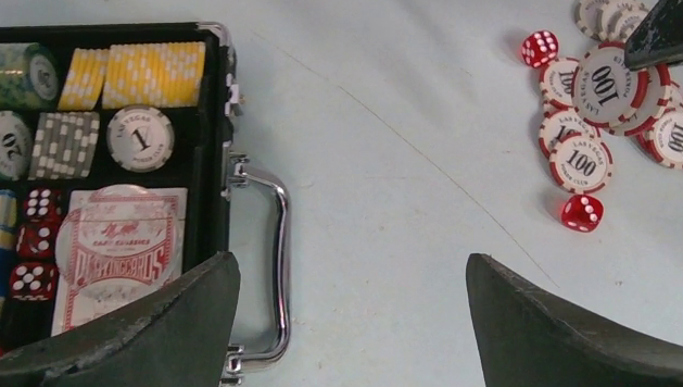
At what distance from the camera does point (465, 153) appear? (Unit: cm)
29.9cm
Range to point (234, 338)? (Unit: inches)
10.3in
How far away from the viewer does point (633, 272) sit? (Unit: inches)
10.7in
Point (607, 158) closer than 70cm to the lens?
yes
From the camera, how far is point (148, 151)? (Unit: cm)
28.0cm
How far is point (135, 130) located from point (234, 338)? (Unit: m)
0.134m
